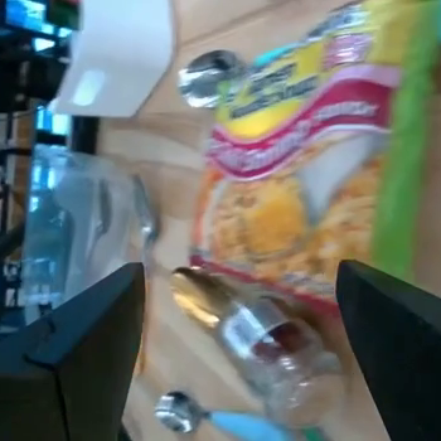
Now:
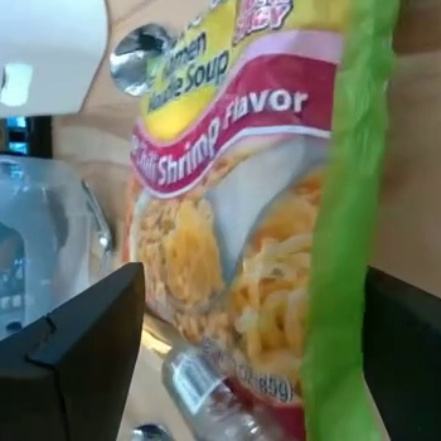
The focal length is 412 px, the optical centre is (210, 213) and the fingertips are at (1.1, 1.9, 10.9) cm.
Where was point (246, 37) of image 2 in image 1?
[334, 66]
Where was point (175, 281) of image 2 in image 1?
[257, 240]
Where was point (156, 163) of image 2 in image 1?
[240, 156]
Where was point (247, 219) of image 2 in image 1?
[328, 186]
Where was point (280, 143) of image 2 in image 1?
[357, 135]
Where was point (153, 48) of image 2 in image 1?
[224, 69]
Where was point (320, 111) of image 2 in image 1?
[386, 116]
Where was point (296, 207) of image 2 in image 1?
[365, 177]
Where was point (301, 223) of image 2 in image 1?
[368, 188]
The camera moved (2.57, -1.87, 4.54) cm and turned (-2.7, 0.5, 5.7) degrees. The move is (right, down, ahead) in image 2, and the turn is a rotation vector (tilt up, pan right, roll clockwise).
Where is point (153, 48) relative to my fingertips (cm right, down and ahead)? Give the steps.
Same point in image 1: (224, 69)
Lens distortion: small
Corrected for the turn = (224, 69) rotated by (2.7, -0.5, -5.7) degrees = (205, 46)
Disparity in x = 205 - 153 = 52 px
Pixels from centre = 205 - 210 = -5 px
Depth = (focal length * move right - pixels from centre * move ahead) / disparity = (412 * 2.57 - (-5) * 4.54) / 52 = (1058.84 - (-22.7)) / 52 = 1081.54 / 52 = 20.8 cm
Right of the camera = (x - centre x) * depth / focal length = (153 - 210) * 20.8 / 412 = -2.9 cm
Down from the camera = (y - centre y) * depth / focal length = (48 - 213) * 20.8 / 412 = -8.3 cm
Offset = (right, down, depth) - fingertips = (-2.9, -8.3, 20.8) - (1.1, 1.9, 10.9) = (-4.0, -10.2, 9.9) cm
Would closing now pinch that exact spot? no
